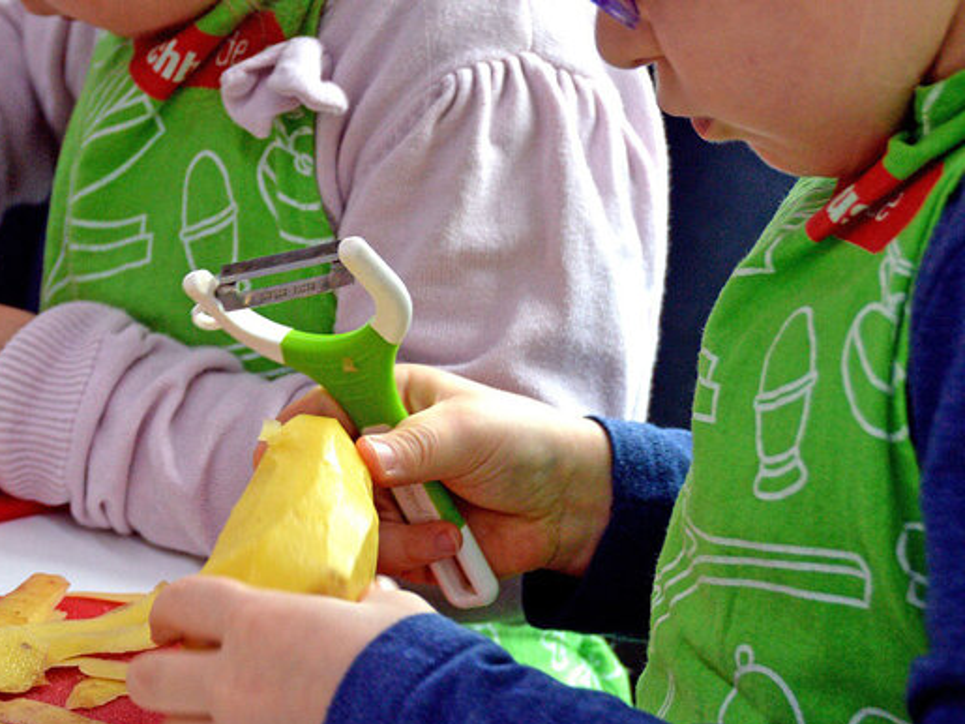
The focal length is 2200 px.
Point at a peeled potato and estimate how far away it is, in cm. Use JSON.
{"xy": [302, 516], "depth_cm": 70.1}
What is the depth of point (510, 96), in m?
0.898
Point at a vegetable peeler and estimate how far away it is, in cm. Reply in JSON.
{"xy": [345, 368], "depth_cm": 78.8}
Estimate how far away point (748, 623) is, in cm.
72.4
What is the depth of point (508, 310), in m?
0.902
